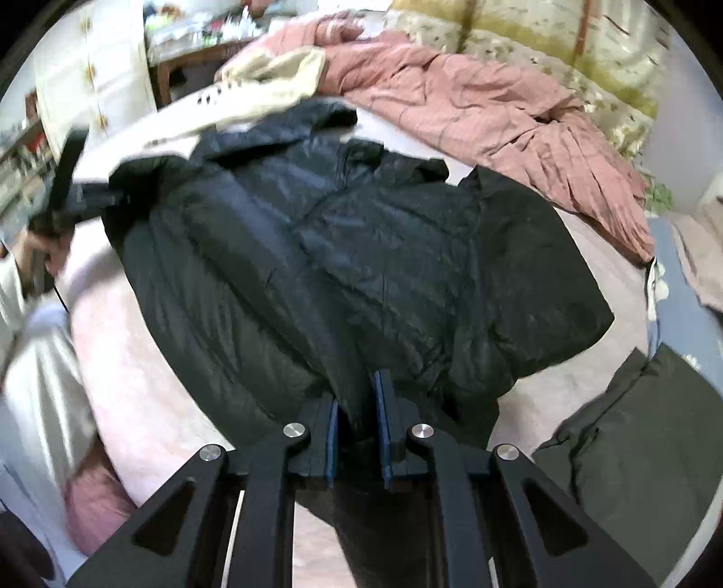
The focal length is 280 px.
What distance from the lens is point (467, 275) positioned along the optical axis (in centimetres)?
25.5

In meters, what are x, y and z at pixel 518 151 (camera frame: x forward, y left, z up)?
(0.412, -0.302, 0.294)

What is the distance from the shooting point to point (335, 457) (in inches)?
2.74

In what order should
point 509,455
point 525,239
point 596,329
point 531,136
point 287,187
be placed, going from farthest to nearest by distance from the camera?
point 531,136
point 287,187
point 525,239
point 596,329
point 509,455

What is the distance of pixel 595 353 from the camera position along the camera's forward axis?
0.840 ft

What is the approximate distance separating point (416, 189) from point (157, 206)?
32.6 cm

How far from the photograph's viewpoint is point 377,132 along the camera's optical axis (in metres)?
0.50

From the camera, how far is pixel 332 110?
444mm

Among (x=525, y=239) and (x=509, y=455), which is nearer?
(x=509, y=455)

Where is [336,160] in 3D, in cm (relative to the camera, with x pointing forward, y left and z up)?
(38.0, 3.7, 21.7)

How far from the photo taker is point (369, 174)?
1.209 ft

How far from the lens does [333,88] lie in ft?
1.99

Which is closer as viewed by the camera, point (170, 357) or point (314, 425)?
point (314, 425)

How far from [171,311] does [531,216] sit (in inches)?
16.36

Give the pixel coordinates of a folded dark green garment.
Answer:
(642,434)

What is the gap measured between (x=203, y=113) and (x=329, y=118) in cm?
35.1

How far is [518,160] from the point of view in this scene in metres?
0.41

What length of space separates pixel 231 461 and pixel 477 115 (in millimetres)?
655

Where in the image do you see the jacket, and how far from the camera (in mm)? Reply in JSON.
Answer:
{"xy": [362, 253], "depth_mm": 282}
